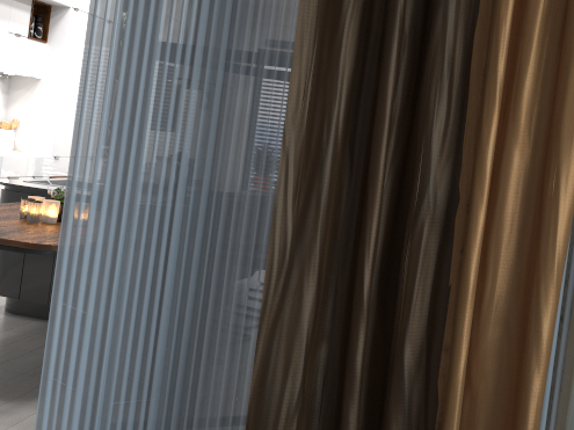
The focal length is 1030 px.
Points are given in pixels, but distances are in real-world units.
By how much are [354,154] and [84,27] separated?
8.26 meters

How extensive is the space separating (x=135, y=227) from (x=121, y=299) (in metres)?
0.18

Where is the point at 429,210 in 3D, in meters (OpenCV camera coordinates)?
(0.30, -0.01, 2.18)

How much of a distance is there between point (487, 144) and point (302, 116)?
1.27 feet

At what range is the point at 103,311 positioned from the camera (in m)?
2.41

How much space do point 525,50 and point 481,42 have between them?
0.10 metres

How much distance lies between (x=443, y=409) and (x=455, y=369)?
12 cm

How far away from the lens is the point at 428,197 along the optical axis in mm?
2178

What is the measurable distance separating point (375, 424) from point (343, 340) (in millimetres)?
196

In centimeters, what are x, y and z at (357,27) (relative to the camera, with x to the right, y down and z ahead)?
(15, -40, 217)

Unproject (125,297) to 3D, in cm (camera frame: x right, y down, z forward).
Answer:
(-37, 19, 239)

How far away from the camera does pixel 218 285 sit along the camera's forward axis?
2358 mm

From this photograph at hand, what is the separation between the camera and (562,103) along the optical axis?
6.92 ft

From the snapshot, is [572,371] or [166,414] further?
[166,414]

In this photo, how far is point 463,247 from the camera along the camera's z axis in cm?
219

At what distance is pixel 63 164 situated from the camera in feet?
32.9

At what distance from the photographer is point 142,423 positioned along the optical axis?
7.86ft

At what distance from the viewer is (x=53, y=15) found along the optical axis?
9674mm

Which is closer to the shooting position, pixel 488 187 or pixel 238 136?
pixel 488 187

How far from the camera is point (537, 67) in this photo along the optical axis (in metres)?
2.16

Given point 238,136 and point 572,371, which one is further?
point 238,136
